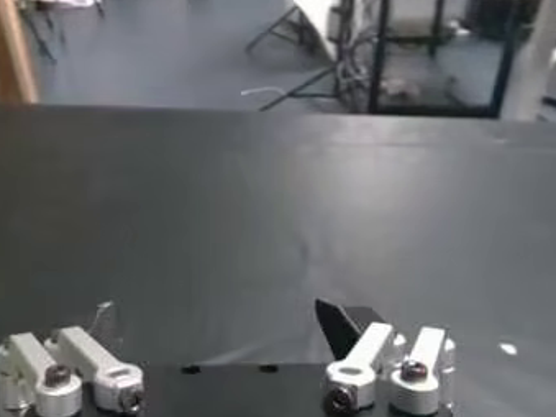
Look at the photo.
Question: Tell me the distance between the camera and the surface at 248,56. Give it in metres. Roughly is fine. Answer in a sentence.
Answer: Judging by eye, the surface at 248,56 is 3.3 m from the camera.

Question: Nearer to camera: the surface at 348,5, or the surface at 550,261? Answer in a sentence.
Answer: Of the surface at 348,5 and the surface at 550,261, the camera is closer to the surface at 550,261.

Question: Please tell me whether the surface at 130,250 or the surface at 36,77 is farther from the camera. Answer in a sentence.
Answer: Between the surface at 130,250 and the surface at 36,77, the more distant from the lens is the surface at 36,77.

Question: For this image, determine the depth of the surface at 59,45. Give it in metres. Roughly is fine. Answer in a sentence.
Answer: Along the camera's viewing axis, the surface at 59,45 is 3.6 m out.

